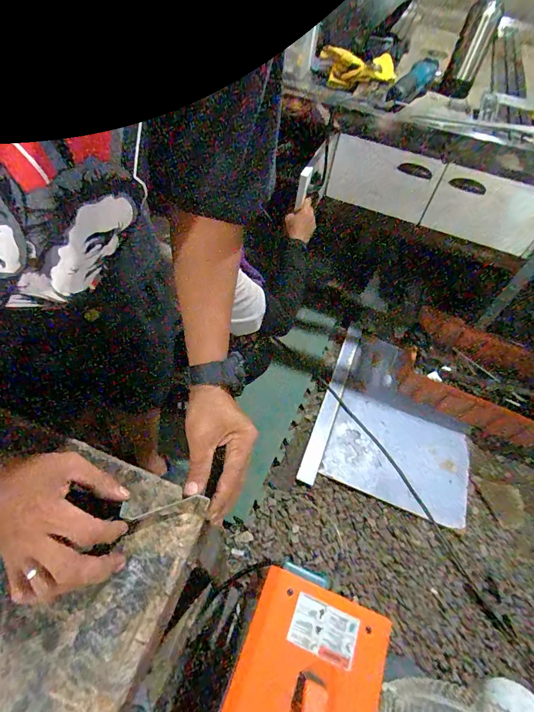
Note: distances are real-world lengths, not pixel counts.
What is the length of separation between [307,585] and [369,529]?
2.241ft

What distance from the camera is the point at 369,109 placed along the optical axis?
103.9 centimetres

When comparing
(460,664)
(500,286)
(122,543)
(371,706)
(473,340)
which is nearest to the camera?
(122,543)

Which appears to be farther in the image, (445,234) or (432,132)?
(445,234)

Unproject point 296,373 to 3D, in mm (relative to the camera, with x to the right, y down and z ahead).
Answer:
(118, 69, 1424)

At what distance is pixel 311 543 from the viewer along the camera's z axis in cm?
109.9

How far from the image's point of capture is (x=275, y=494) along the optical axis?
1.161m

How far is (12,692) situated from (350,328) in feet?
4.951

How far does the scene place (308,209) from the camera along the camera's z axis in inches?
39.99

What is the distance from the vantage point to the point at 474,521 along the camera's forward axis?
45.92 inches

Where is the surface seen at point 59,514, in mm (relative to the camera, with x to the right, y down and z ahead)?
(-182, 139, 315)

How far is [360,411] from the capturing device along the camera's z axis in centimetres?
135.0

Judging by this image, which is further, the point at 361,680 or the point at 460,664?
the point at 460,664

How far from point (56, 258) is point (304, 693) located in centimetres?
55.7

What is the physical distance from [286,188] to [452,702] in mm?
1125

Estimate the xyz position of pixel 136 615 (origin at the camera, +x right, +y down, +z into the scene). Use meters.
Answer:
(-0.116, 0.230, 0.320)

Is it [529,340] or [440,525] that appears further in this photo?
[529,340]

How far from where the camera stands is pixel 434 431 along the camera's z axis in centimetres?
129.1

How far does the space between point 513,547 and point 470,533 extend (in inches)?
5.15

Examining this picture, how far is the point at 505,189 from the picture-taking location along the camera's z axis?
1.044m

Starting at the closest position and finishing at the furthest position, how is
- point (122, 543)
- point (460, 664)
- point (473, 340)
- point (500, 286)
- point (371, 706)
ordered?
1. point (122, 543)
2. point (371, 706)
3. point (460, 664)
4. point (500, 286)
5. point (473, 340)

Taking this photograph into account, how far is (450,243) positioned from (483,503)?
3.027 ft

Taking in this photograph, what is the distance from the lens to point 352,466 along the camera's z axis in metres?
1.221
